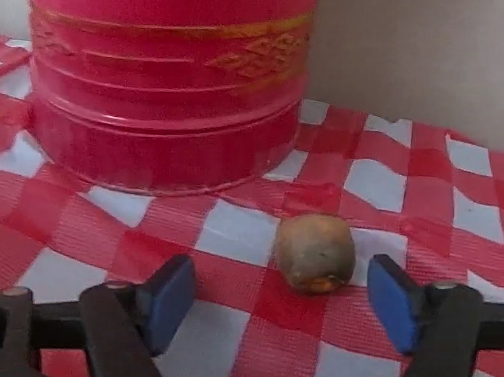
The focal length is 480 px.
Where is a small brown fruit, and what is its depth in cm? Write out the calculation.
Location: (314, 250)
Endpoints: (273, 253), (354, 253)
Size in pixels = 354 - 273 = 81 px
True size ≈ 2.9 cm
Depth = focal length × true size / size in pixels = 480 × 2.9 / 81 = 17.2 cm
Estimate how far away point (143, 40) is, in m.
0.173
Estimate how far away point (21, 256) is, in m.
0.161
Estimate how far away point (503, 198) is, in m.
0.240
